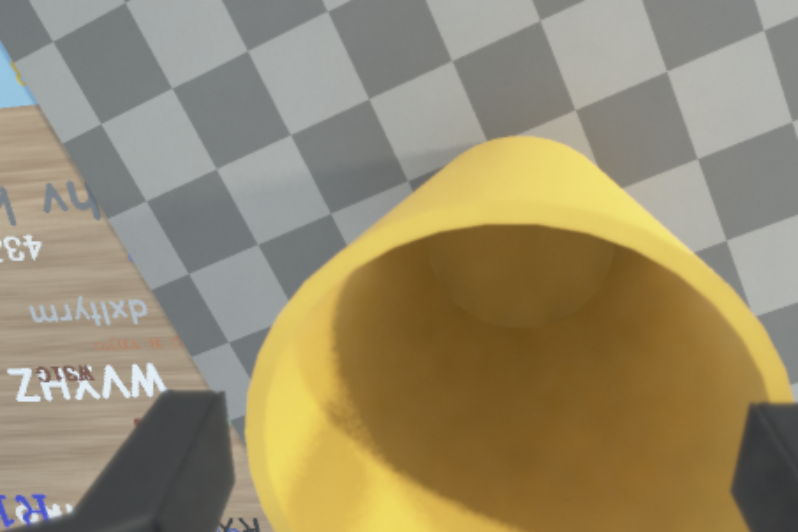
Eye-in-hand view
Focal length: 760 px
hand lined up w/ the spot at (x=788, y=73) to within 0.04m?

no

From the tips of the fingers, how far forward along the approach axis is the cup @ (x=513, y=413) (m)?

Still 0.065m.

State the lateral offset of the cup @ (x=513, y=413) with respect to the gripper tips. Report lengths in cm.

My estimate is 1.1cm to the right.

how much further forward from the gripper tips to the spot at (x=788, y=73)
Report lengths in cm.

Still 10.5cm.

